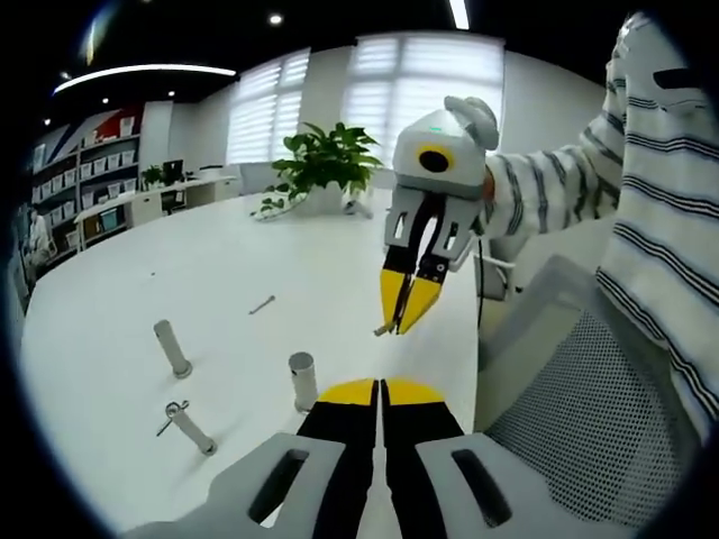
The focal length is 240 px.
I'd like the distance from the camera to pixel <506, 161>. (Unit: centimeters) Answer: Depth: 21.6 centimeters.
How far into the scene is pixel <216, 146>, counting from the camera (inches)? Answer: It's 130.9 inches away.
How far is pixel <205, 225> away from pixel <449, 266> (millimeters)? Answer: Straight line: 792 millimeters.
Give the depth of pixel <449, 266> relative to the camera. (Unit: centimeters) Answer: 18.5 centimeters.
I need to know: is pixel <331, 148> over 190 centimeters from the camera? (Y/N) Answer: N
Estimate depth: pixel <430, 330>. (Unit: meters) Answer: 0.323 meters or so.
